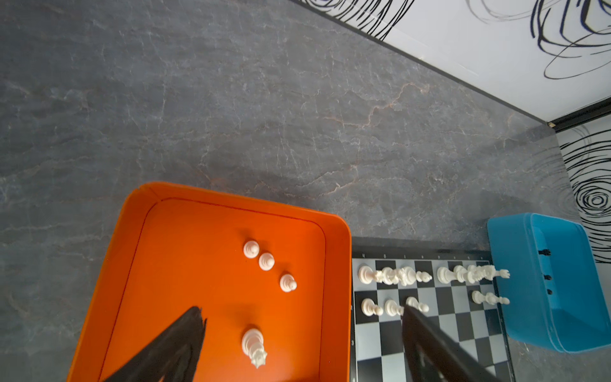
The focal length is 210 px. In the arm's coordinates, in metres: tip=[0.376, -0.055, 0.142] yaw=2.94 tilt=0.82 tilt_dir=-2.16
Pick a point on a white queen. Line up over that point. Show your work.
White queen: pixel (254, 345)
Where the gripper would land: (251, 286)
Error right in the picture ≈ 0.000 m
Error up in the picture ≈ -0.041 m
Picture right, in the arm's axes = (cos(yaw), sin(yaw)) = (cos(2.94), sin(2.94)) = (-0.980, 0.200)
Picture up, in the arm's axes = (-sin(yaw), cos(yaw)) = (-0.200, -0.980)
Move = error right · picture right + error up · picture up = 0.000 · (-0.980, 0.200) + (-0.041) · (-0.200, -0.980) = (0.008, 0.040) m
Target = tip + move = (0.376, -0.055) + (0.008, 0.040) = (0.384, -0.015) m
Distance to move = √(0.008² + 0.040²) = 0.041 m
Lined up before moving (within 0.02 m)? 0.041 ≥ 0.02, so no
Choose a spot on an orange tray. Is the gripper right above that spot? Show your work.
Orange tray: pixel (337, 298)
Where the gripper would land: (251, 286)
Error right in the picture ≈ 0.078 m
Error up in the picture ≈ -0.011 m
Picture right, in the arm's axes = (cos(yaw), sin(yaw)) = (cos(2.94), sin(2.94)) = (-0.980, 0.200)
Picture up, in the arm's axes = (-sin(yaw), cos(yaw)) = (-0.200, -0.980)
Move = error right · picture right + error up · picture up = 0.078 · (-0.980, 0.200) + (-0.011) · (-0.200, -0.980) = (-0.074, 0.026) m
Target = tip + move = (0.376, -0.055) + (-0.074, 0.026) = (0.302, -0.029) m
Distance to move = √((-0.074)² + 0.026²) = 0.078 m
Lined up (within 0.02 m)? 0.078 ≥ 0.02, so no
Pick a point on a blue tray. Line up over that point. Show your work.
Blue tray: pixel (545, 298)
Where the gripper would land: (251, 286)
Error right in the picture ≈ 0.401 m
Error up in the picture ≈ -0.029 m
Picture right, in the arm's axes = (cos(yaw), sin(yaw)) = (cos(2.94), sin(2.94)) = (-0.980, 0.200)
Picture up, in the arm's axes = (-sin(yaw), cos(yaw)) = (-0.200, -0.980)
Move = error right · picture right + error up · picture up = 0.401 · (-0.980, 0.200) + (-0.029) · (-0.200, -0.980) = (-0.387, 0.109) m
Target = tip + move = (0.376, -0.055) + (-0.387, 0.109) = (-0.011, 0.054) m
Distance to move = √((-0.387)² + 0.109²) = 0.402 m
Lined up before moving (within 0.02 m)? 0.402 ≥ 0.02, so no
